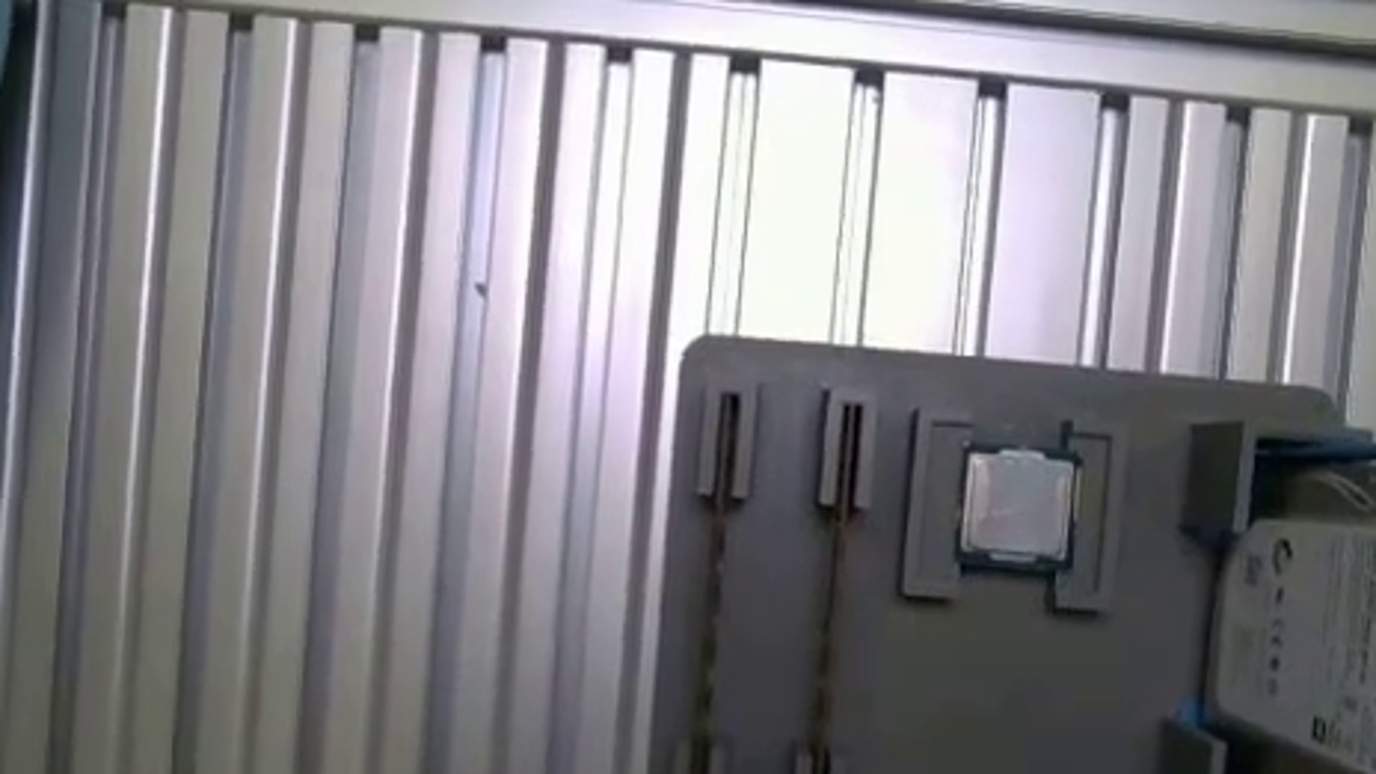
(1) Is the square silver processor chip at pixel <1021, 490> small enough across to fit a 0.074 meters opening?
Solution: yes
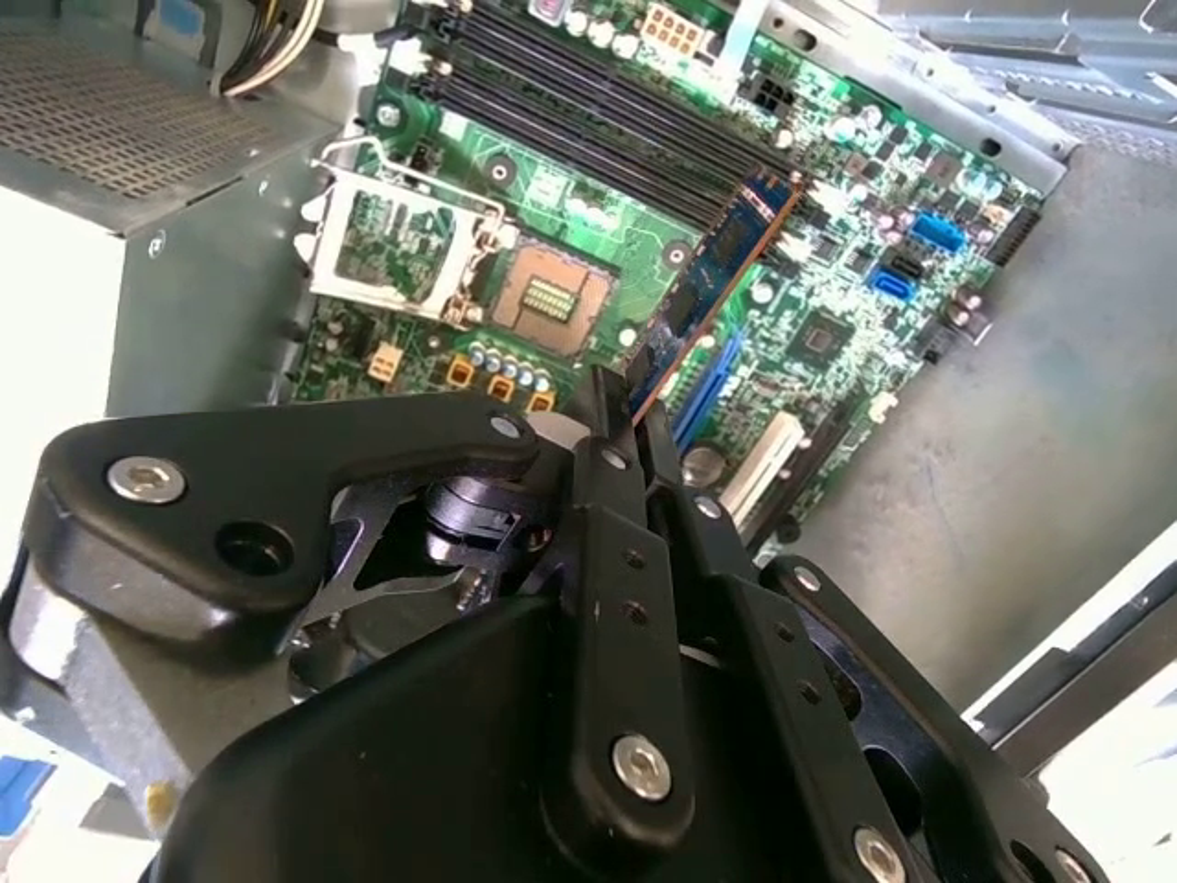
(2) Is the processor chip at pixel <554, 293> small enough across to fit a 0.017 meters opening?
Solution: no
